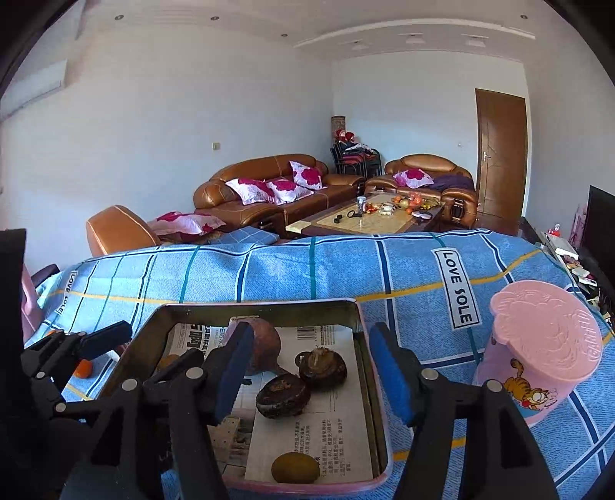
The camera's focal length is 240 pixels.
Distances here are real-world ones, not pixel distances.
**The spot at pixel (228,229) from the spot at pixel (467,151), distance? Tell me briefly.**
It comes to 3.67 metres.

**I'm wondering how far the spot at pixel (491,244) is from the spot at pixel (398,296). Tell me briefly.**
Around 0.16 metres, point to point.

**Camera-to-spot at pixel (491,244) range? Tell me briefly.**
0.24 metres.

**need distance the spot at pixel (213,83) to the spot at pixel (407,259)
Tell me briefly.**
They're about 3.01 metres apart.

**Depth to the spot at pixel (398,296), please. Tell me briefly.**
It's 0.23 metres away.

